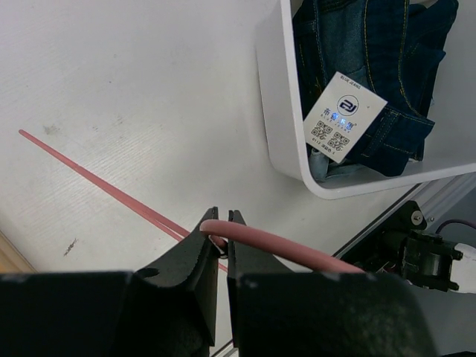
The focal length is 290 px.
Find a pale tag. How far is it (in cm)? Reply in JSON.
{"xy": [346, 108], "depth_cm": 32.6}
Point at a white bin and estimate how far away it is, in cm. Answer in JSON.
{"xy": [450, 145], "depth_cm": 49.2}
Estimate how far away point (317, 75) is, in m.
0.340
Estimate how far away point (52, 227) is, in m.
0.421
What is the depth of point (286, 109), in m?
0.346
